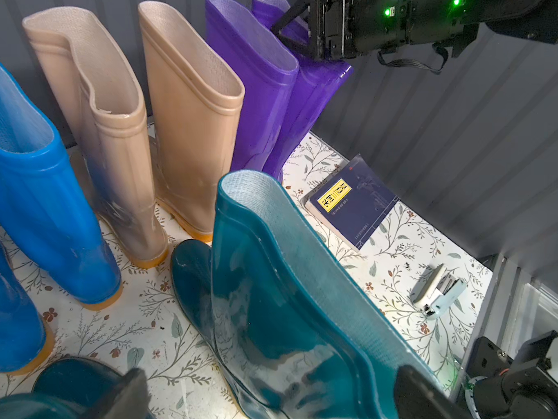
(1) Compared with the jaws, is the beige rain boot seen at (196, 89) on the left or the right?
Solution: left
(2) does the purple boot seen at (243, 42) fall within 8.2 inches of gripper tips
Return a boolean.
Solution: False
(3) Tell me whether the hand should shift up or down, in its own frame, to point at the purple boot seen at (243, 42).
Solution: up
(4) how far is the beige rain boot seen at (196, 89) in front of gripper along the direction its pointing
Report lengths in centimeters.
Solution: 21.5
